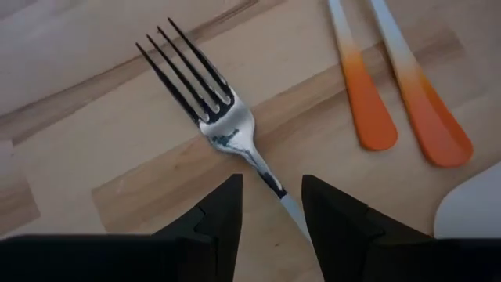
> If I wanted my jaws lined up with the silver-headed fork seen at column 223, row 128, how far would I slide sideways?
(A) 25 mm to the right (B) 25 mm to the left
(B) 25 mm to the left
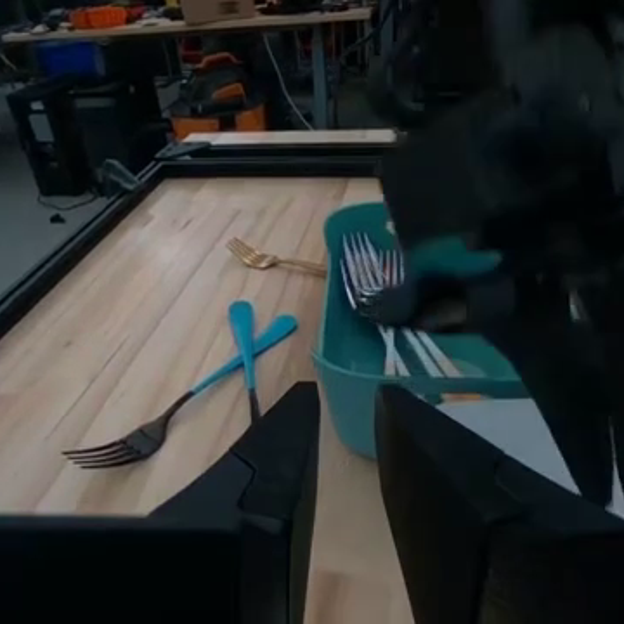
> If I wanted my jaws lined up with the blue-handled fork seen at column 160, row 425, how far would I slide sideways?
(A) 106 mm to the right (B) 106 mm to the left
(B) 106 mm to the left
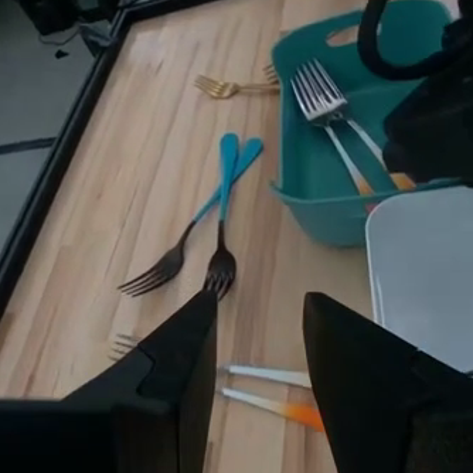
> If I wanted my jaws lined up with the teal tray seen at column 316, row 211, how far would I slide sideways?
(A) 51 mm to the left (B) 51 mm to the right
(B) 51 mm to the right
